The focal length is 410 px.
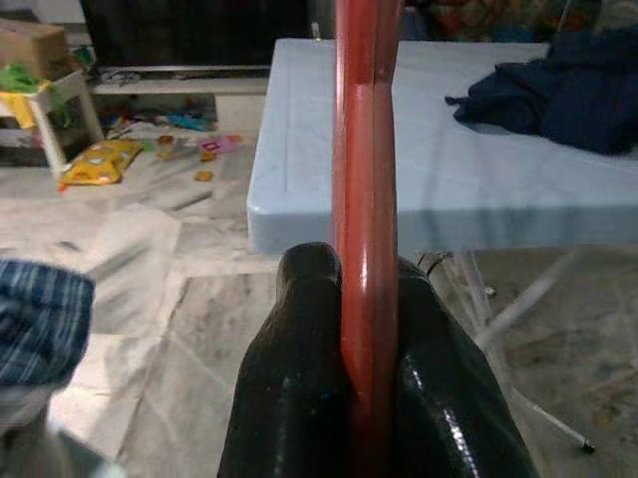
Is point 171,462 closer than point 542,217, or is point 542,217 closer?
point 542,217

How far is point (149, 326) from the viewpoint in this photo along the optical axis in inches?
44.39

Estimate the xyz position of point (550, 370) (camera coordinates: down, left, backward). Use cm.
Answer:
(34.1, -58.3, -105.0)

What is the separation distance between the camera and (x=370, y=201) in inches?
2.53

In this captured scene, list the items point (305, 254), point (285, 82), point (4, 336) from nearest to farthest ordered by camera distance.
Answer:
point (305, 254) → point (4, 336) → point (285, 82)

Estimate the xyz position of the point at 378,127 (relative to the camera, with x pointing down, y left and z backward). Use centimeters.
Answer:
(-1.9, -0.9, -6.8)

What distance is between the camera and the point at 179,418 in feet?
2.990

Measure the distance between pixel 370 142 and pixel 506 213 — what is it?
0.271m

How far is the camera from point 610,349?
1.118 m

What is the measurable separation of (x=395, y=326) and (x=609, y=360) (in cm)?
130.7

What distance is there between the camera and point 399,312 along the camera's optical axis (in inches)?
2.56

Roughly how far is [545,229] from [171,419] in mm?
885

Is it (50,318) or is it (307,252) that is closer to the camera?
(307,252)

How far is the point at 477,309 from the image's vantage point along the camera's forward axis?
0.725m

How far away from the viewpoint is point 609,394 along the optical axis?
1001 mm

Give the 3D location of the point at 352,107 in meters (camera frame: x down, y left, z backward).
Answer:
(-0.022, -0.005, -0.069)

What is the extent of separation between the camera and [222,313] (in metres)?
1.175

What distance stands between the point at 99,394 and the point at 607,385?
1239mm

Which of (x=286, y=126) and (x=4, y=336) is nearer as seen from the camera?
(x=4, y=336)

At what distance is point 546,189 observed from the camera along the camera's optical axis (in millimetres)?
325

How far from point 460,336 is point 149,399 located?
104.4cm

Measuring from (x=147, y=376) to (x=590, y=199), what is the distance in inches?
39.48

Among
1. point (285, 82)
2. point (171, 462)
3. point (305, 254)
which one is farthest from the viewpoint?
point (171, 462)
